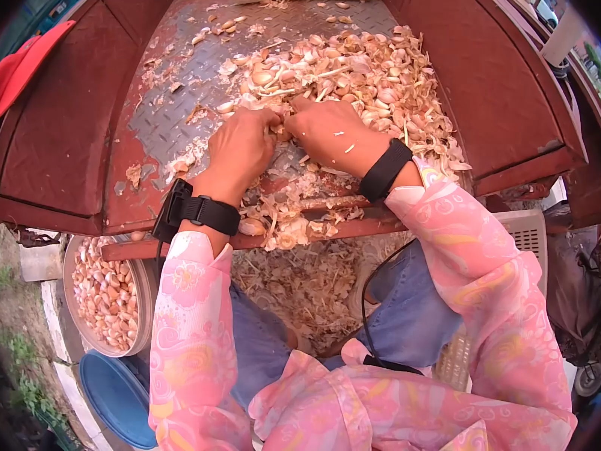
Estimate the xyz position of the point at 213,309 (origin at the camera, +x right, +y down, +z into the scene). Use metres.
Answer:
(-0.080, 0.077, 0.194)

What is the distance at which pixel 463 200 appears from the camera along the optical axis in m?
0.182

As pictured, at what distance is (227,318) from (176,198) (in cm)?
13.7

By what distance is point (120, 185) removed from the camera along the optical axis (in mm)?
291

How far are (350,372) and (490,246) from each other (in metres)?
0.235

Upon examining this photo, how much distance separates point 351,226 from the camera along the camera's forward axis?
0.312m

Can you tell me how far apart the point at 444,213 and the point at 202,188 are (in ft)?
0.749

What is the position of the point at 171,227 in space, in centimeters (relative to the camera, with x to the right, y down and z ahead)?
(-13.5, 0.1, 21.6)

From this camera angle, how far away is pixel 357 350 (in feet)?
1.121

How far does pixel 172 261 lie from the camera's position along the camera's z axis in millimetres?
182

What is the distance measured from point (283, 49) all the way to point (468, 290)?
47.5cm

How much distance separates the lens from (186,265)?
180mm

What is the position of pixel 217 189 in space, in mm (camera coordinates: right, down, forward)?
(-75, -33, 200)

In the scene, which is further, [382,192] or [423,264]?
[423,264]

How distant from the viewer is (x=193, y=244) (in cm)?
18.5

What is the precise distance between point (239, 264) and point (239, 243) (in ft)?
1.416

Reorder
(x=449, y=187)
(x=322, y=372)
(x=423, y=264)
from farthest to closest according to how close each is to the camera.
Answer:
(x=322, y=372) > (x=423, y=264) > (x=449, y=187)

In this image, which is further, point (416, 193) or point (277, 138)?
point (277, 138)

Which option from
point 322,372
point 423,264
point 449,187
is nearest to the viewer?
point 449,187

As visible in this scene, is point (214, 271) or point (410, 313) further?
point (410, 313)

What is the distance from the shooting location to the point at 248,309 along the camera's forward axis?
389 millimetres

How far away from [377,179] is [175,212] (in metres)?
0.203

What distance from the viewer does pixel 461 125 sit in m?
0.290
